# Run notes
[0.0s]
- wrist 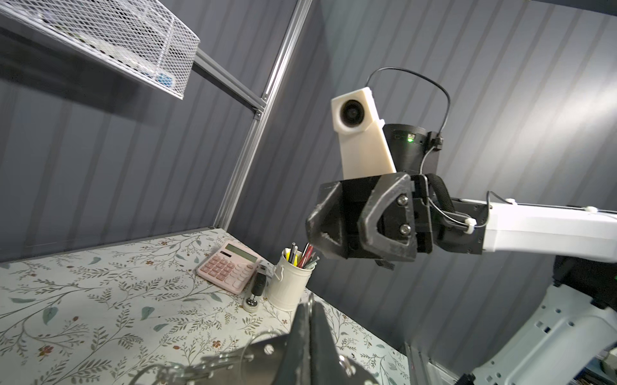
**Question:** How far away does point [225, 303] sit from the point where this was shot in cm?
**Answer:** Approximately 48.3 centimeters

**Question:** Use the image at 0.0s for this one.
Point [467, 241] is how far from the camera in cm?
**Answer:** Approximately 24.7 centimeters

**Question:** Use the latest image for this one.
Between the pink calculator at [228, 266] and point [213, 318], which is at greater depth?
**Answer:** The pink calculator at [228, 266]

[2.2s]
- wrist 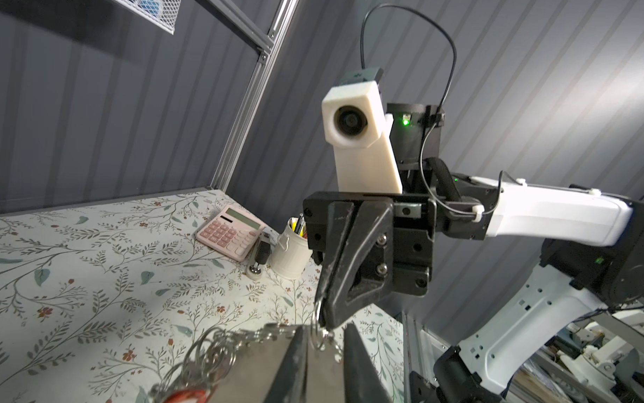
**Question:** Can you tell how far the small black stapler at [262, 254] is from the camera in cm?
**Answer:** Approximately 53.1 centimeters

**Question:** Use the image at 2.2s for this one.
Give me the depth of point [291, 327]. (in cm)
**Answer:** Approximately 12.4 centimeters

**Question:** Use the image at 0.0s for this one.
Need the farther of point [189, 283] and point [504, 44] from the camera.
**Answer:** Point [504, 44]

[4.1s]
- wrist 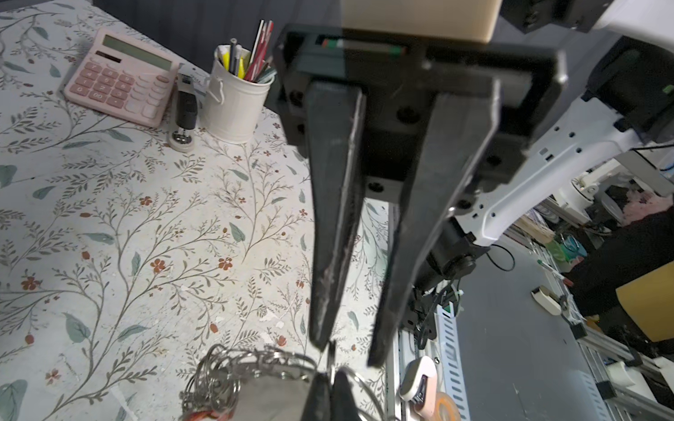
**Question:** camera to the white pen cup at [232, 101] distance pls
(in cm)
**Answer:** Approximately 47.3 centimeters

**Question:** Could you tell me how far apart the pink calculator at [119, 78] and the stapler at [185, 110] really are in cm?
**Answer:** Approximately 12.8 centimeters

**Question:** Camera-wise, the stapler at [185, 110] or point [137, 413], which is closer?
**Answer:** Point [137, 413]

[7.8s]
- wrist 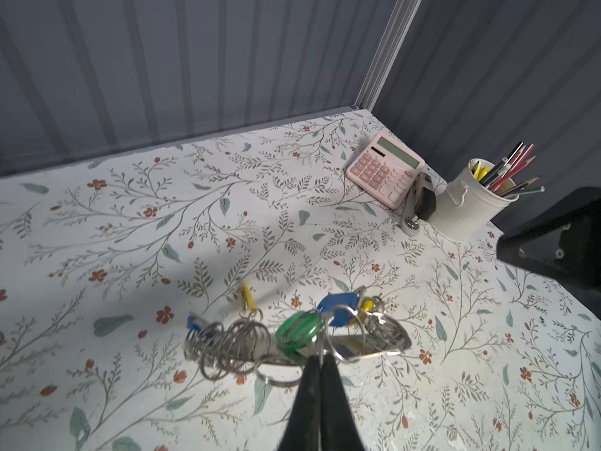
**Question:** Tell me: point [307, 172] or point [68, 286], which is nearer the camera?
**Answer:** Point [68, 286]

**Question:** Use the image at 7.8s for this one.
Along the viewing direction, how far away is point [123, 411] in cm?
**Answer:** Approximately 22.9 centimeters

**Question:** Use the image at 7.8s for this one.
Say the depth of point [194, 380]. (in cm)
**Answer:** Approximately 25.2 centimeters

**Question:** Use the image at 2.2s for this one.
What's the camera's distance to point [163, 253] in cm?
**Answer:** Approximately 46.7 centimeters

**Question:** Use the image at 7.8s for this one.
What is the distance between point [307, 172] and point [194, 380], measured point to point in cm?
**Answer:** Approximately 33.4 centimeters

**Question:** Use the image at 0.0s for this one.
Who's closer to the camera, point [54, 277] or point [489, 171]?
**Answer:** Point [54, 277]

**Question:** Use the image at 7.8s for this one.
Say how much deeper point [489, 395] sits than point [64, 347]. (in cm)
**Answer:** Approximately 6.2 centimeters

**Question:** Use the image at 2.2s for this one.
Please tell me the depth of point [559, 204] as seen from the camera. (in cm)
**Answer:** Approximately 27.5 centimeters

